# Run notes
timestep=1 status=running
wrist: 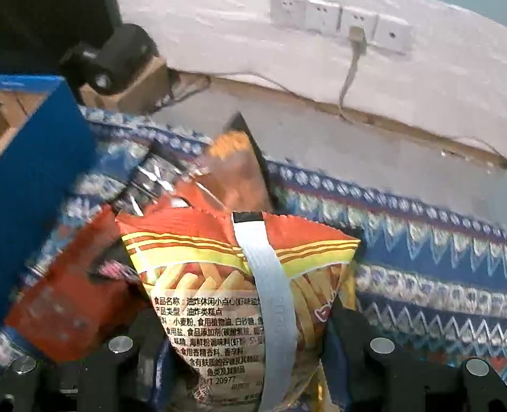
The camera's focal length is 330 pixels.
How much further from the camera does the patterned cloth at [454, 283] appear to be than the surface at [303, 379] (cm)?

about 18.4 centimeters

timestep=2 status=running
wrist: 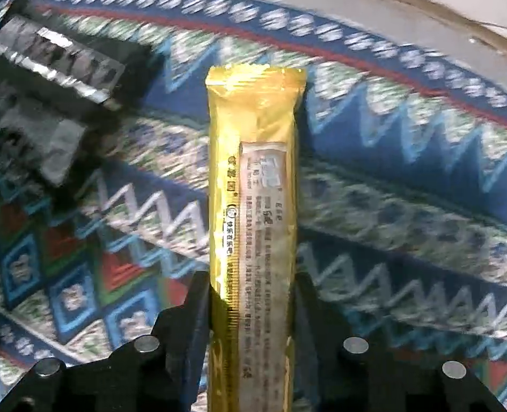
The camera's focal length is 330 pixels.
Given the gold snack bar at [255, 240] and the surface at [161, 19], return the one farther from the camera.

the surface at [161, 19]

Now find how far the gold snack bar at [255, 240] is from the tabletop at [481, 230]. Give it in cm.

about 11.6 centimeters

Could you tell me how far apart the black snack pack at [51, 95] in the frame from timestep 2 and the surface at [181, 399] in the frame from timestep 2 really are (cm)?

about 14.2 centimeters

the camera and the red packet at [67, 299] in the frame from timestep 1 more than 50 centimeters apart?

no

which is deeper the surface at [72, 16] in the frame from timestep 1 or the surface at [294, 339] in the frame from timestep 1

the surface at [72, 16] in the frame from timestep 1

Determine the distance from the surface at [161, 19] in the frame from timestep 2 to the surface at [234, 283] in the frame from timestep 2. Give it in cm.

about 14.0 centimeters

